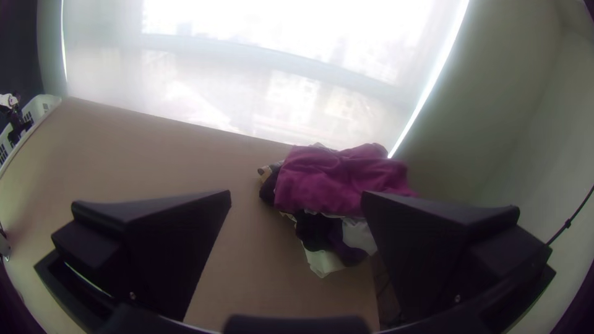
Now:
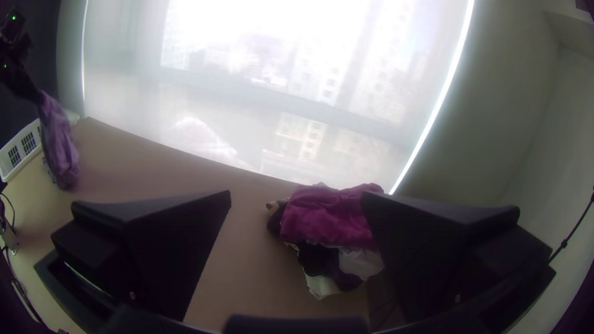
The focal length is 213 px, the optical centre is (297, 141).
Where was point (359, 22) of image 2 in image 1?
out of view
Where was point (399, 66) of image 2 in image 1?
[399, 22]
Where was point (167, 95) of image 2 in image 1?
[151, 63]
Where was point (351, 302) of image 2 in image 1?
[355, 277]
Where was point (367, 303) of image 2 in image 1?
[372, 278]
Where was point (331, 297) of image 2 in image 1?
[335, 274]
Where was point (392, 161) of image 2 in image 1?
[392, 123]
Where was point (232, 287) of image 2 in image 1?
[225, 268]
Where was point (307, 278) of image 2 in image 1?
[307, 253]
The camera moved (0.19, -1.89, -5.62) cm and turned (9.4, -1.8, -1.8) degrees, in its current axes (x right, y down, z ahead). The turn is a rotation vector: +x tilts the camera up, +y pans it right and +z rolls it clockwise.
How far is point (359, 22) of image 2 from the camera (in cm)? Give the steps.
Match in image 1: out of view, so can't triangulate
Estimated depth ≈ 62.2 cm
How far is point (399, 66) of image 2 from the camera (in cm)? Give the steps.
Match in image 1: (399, 22)
Lens distortion: too large to triangulate
Estimated depth ≈ 67.8 cm
